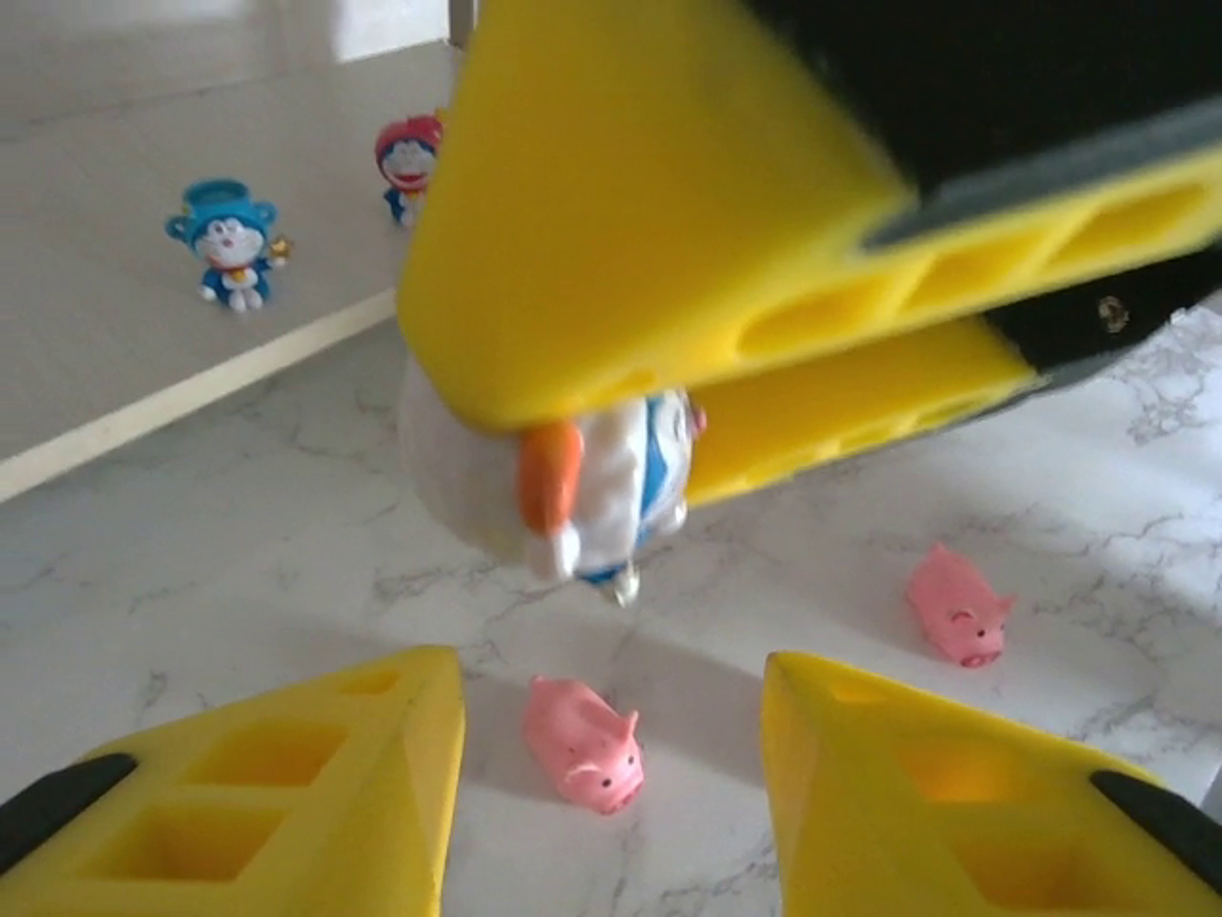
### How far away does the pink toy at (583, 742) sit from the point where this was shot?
Around 24.4 cm

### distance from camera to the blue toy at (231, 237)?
Around 27.5 cm

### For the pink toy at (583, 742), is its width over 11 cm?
No

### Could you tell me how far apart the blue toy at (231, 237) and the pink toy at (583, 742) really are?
Around 22.1 cm

